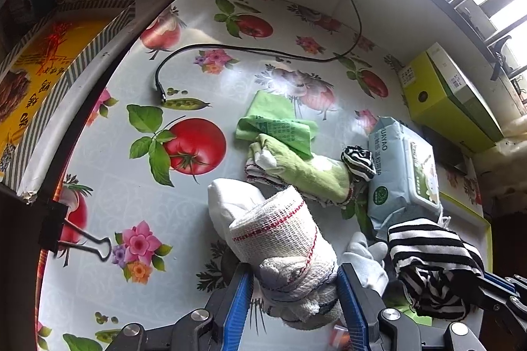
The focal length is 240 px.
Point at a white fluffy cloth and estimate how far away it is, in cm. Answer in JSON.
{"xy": [278, 236], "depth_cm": 10.6}
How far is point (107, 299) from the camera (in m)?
0.159
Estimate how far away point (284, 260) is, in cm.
10.7
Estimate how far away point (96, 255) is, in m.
0.164
